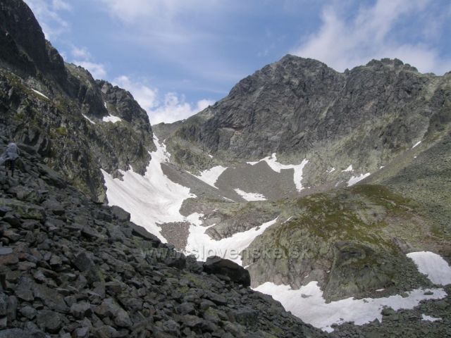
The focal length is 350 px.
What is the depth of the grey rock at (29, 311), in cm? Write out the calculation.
Endpoints: (20, 307), (35, 315)
Real size ≈ 36.1 cm
Size in the image = √((35 - 20)² + (315 - 307)²) = 17 px
Distance from the camera = focal length · real size / size in the image = 350 · 36.1 / 17 = 743.2 cm
